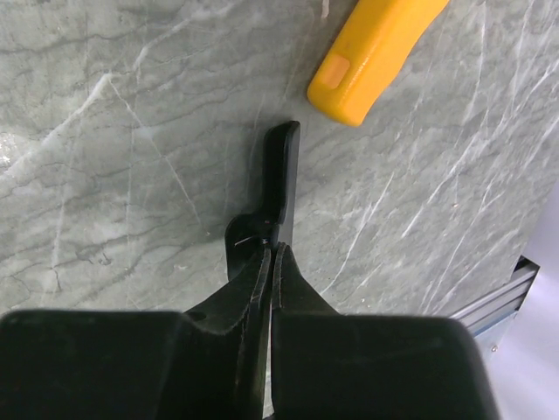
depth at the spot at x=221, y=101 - 13 centimetres
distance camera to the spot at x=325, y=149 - 17 centimetres
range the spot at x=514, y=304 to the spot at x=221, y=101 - 46 centimetres
